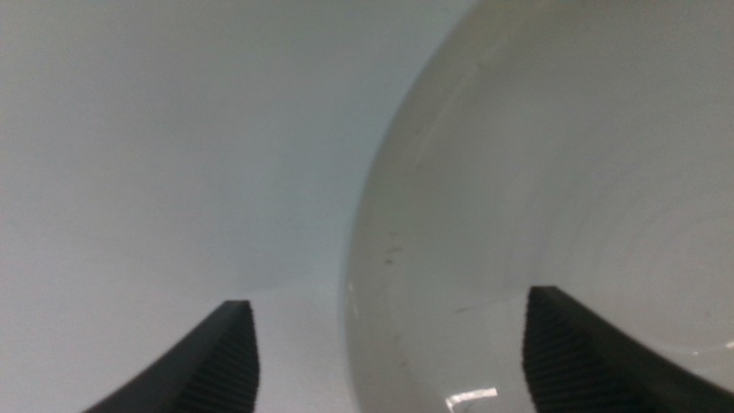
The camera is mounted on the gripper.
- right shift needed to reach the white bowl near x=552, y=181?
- yes
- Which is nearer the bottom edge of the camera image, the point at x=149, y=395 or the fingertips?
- the point at x=149, y=395
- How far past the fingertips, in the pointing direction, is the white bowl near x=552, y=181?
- 1.7 centimetres
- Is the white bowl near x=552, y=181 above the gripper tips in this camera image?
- yes
